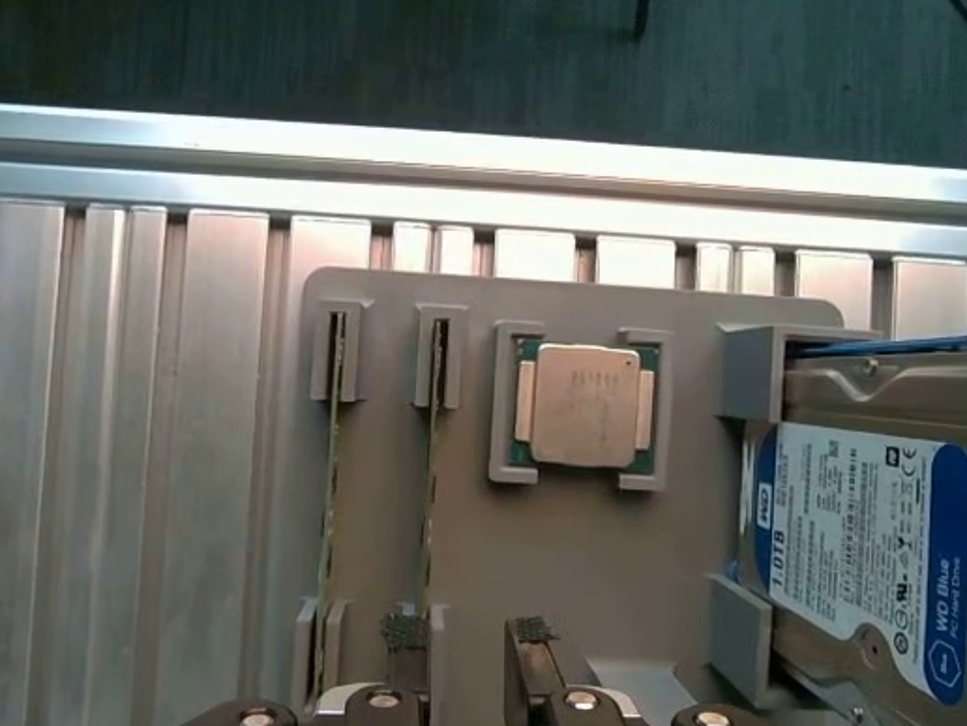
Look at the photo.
width across the square silver processor at (587, 387):
3.8 centimeters.
camera-to-square silver processor at (587, 387) distance:
26.5 centimeters.
